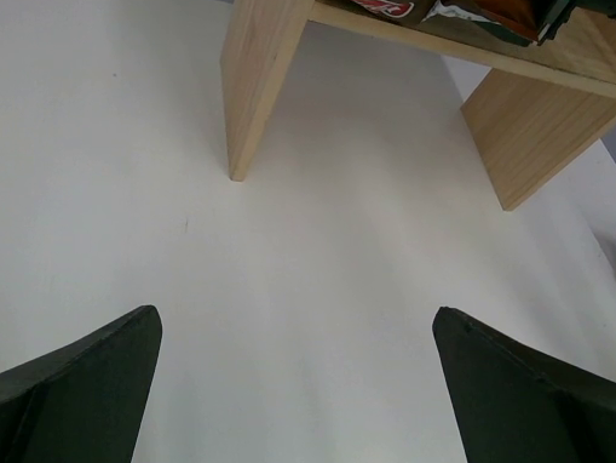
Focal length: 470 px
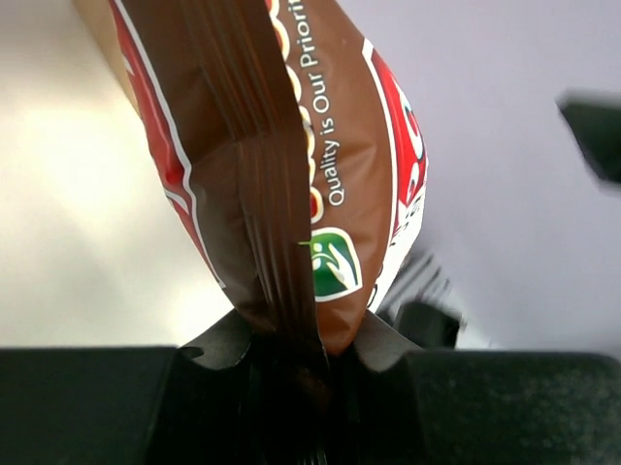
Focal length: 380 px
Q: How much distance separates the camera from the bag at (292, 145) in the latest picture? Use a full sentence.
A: The camera is separated from the bag at (292, 145) in the latest picture by 2.6 inches.
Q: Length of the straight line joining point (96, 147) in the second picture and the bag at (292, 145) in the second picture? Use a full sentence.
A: The distance separating point (96, 147) in the second picture and the bag at (292, 145) in the second picture is roughly 18.0 inches.
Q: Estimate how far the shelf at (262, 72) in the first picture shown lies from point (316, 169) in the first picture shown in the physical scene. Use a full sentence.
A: Measured in 3D, the distance from point (316, 169) in the first picture shown to the shelf at (262, 72) in the first picture shown is 6.6 inches.
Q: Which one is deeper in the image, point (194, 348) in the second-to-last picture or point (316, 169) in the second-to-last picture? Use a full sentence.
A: Of the two, point (316, 169) in the second-to-last picture and point (194, 348) in the second-to-last picture, the farther is point (316, 169) in the second-to-last picture.
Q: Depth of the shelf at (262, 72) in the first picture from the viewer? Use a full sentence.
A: Along the camera's viewing axis, the shelf at (262, 72) in the first picture is 16.8 inches out.
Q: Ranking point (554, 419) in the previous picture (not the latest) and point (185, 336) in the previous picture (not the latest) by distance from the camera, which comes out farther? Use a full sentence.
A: Of point (554, 419) in the previous picture (not the latest) and point (185, 336) in the previous picture (not the latest), the one with the larger depth is point (185, 336) in the previous picture (not the latest).
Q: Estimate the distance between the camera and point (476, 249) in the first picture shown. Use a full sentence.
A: The distance between the lens and point (476, 249) in the first picture shown is 23.4 inches.
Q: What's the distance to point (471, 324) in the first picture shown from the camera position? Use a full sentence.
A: The distance from the camera to point (471, 324) in the first picture shown is 4.9 inches.
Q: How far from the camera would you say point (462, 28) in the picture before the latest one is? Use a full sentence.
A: Point (462, 28) in the picture before the latest one appears at a camera distance of 16.4 inches.
